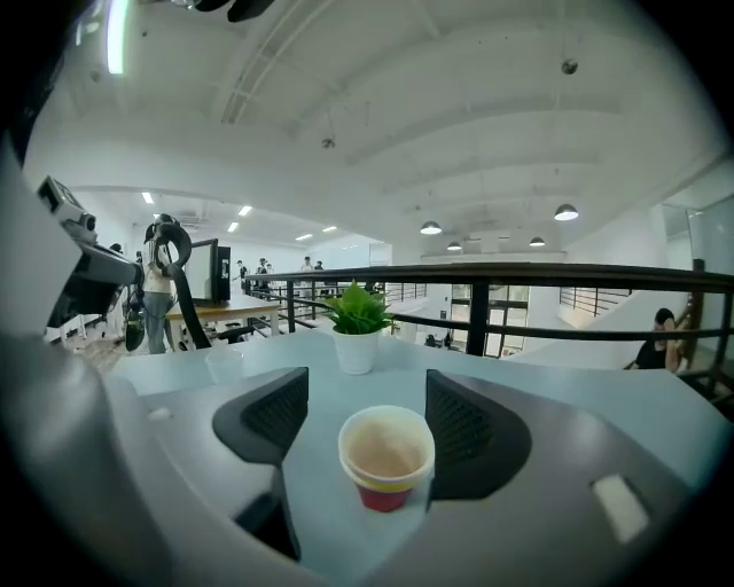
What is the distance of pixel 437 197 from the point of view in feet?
15.601

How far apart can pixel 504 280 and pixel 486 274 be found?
68 mm

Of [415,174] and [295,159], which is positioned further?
[415,174]

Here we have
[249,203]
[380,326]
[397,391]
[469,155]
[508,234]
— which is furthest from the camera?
[508,234]

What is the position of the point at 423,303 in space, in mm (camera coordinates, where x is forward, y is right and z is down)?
(7557, 2523, 704)

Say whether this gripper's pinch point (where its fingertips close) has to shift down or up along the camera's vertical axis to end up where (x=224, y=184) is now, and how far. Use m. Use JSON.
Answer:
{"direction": "up", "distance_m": 1.668}

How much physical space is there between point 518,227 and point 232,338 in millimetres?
7526

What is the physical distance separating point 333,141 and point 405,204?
3898 mm

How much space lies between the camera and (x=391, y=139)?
2803 millimetres

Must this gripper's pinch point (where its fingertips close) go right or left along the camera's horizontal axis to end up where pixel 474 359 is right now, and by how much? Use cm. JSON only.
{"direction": "right", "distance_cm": 29.8}

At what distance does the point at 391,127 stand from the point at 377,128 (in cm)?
25.4

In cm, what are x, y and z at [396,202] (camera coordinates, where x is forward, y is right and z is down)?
(531.9, 94.2, -279.3)

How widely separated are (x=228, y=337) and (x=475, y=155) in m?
4.917

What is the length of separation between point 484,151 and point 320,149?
344.5 centimetres

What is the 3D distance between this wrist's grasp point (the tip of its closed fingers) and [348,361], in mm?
276

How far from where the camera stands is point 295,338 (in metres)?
0.581

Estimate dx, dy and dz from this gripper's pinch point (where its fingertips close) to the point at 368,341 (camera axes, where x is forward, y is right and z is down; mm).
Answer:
(244, 10, 58)

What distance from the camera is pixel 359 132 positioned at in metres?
2.632

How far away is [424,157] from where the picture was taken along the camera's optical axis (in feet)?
10.697

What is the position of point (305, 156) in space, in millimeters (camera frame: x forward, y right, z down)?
(2875, -1231, -2614)

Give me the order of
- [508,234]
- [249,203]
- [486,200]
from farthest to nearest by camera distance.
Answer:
1. [508,234]
2. [486,200]
3. [249,203]

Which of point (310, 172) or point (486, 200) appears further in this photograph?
point (486, 200)

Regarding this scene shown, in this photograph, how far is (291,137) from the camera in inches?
99.42

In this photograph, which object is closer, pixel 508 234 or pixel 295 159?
pixel 295 159

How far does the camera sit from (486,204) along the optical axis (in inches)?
176.29

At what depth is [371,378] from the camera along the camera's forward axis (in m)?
0.352

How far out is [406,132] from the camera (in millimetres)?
2587
